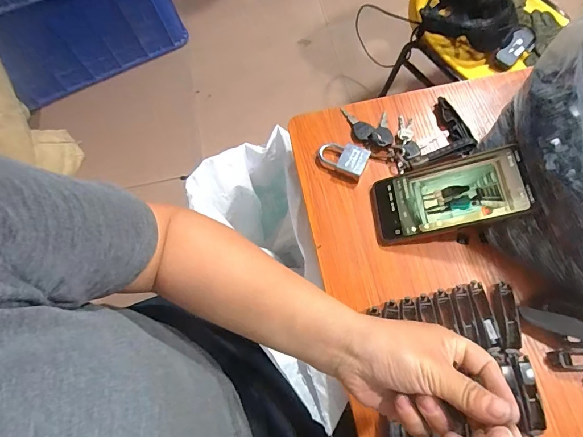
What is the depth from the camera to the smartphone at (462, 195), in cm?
41.5
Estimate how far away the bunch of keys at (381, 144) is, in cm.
47.9
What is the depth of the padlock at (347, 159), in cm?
46.4
